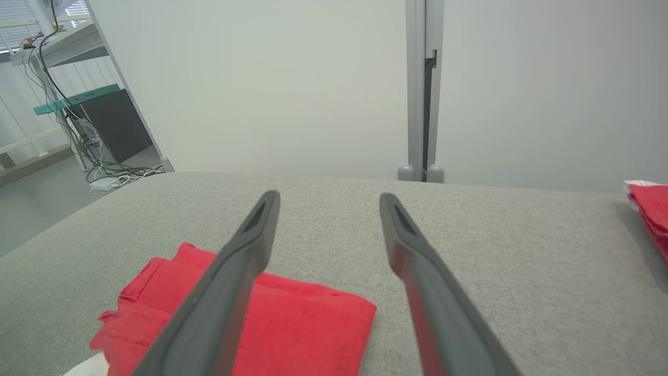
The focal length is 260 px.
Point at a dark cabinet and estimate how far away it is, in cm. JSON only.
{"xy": [116, 125], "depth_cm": 184.2}
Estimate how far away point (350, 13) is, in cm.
52.8
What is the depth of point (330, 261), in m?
0.24
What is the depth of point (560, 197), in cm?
29.7
